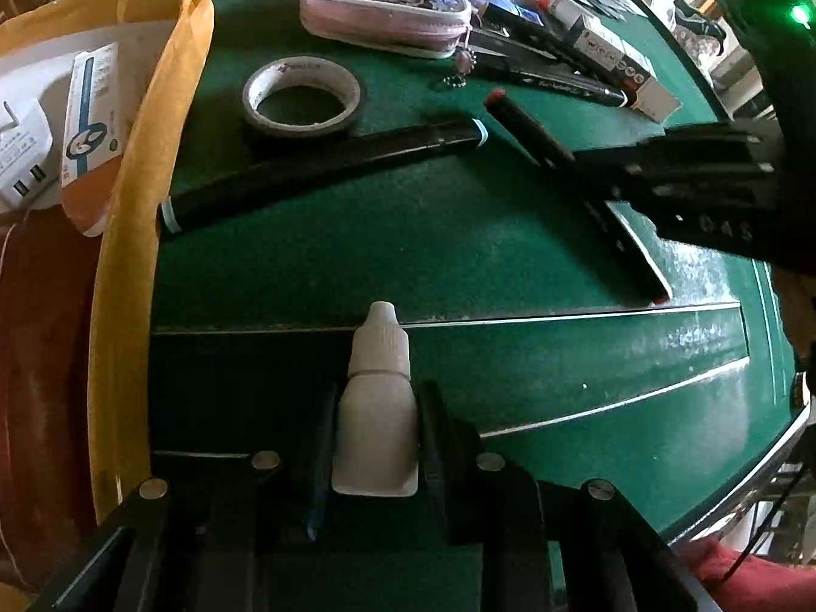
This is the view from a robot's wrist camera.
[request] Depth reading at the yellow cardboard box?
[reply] 10.2 cm.
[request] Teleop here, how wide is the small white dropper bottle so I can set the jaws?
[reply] 2.2 cm.
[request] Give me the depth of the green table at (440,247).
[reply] 15.1 cm.
